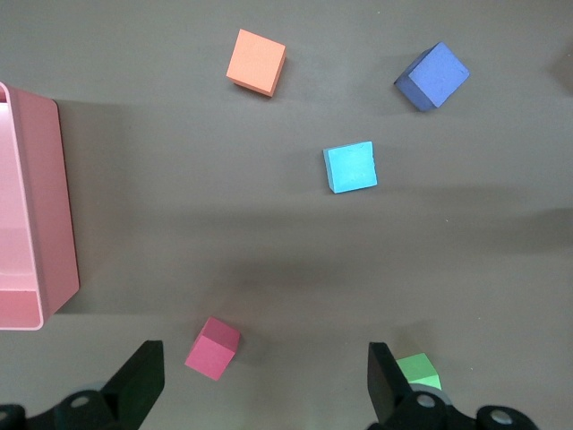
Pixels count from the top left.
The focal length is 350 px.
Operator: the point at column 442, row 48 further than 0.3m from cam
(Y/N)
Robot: Y
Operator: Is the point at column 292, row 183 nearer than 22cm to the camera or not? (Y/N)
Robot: N
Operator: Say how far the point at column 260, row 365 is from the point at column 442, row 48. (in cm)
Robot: Just about 55.3cm.
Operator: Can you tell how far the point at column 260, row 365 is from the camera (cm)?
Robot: The camera is 60.0cm from the point at column 260, row 365.
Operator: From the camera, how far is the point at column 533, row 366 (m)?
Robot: 0.608m or so.
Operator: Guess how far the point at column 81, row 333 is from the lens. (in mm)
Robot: Depth: 583mm.
